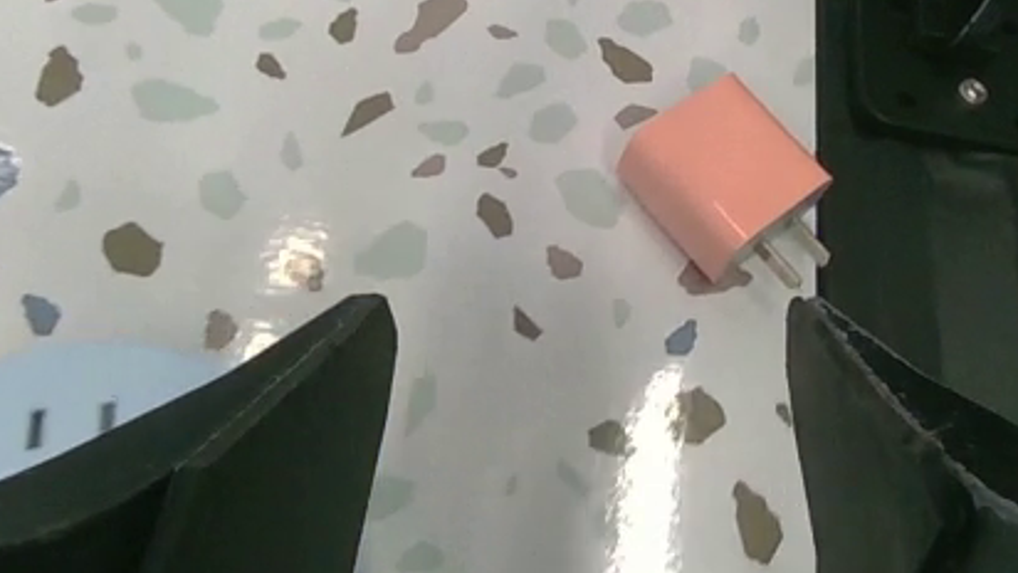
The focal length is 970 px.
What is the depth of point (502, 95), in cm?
28.5
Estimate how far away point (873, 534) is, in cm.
9.7
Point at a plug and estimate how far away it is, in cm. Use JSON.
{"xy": [725, 176], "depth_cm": 25.8}
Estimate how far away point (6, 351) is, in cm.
21.9
